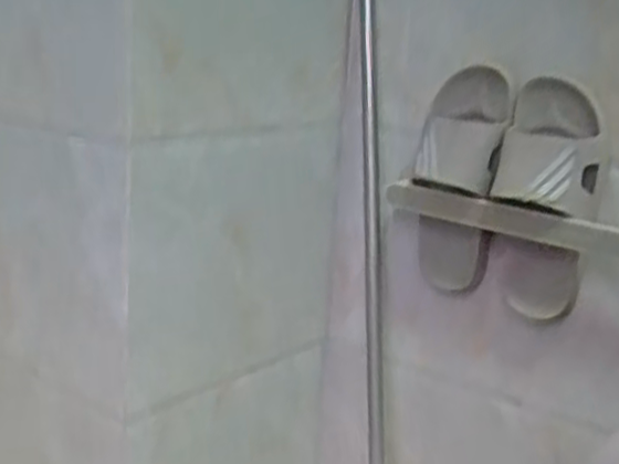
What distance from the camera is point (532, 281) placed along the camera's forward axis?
36.58 inches

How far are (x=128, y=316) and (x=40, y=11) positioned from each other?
0.33 m

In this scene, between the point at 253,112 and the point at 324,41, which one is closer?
the point at 253,112

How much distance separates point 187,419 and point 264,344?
14.4 cm

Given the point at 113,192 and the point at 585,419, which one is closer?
the point at 113,192

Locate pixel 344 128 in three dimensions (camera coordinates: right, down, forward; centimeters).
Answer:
(4.4, -13.1, 107.7)

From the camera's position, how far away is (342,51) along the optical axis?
105.1 cm

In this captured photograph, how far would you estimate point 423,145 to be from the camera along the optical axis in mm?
980

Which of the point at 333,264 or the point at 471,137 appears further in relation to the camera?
the point at 333,264

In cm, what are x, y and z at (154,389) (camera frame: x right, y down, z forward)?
(-17.6, 17.9, 95.7)

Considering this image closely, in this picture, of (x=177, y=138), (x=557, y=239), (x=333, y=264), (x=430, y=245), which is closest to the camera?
(x=177, y=138)

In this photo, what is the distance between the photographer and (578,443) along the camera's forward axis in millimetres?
980

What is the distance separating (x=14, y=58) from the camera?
87.3 centimetres

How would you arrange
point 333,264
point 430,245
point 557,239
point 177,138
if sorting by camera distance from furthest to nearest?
point 333,264
point 430,245
point 557,239
point 177,138

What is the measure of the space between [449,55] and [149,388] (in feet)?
1.66

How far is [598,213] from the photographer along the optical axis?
2.910ft

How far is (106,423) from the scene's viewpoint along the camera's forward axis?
3.056 feet

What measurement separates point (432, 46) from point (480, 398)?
1.365 ft

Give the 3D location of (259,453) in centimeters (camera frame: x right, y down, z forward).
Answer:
(-6.6, 29.1, 111.4)

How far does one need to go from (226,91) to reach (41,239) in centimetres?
27.6

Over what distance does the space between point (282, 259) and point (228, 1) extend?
320 mm

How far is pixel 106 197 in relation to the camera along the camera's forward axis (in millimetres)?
850

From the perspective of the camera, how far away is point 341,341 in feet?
3.85
